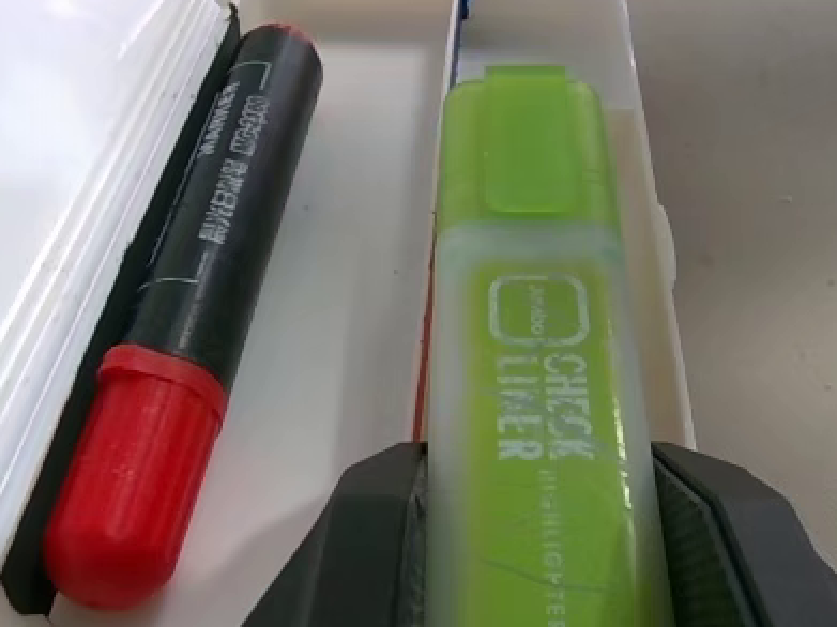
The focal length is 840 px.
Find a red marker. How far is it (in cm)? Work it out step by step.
Location: (191, 322)
Edge pixels: (142, 300), (244, 334)
Size in the image = sqrt((244 - 142)**2 + (334 - 300)**2) = 108 px
Actual size ~ 1.5 cm
Depth = focal length * actual size / size in the image = 840 * 1.5 / 108 = 11.7 cm
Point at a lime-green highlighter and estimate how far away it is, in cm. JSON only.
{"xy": [531, 322], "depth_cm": 9.9}
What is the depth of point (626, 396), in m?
0.094
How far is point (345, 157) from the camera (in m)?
0.165
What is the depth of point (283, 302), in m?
0.140
